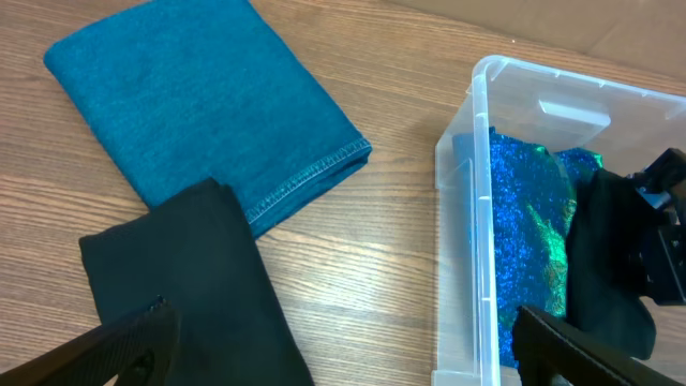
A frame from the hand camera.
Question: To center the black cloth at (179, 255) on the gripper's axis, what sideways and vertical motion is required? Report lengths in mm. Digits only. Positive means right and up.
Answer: (-135, -98)

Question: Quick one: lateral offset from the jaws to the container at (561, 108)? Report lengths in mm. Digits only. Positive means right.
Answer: 241

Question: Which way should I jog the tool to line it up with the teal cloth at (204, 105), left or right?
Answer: left

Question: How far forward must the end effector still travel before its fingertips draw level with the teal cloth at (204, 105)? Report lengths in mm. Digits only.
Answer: 292

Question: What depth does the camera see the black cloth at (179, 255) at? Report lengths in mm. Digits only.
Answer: 283

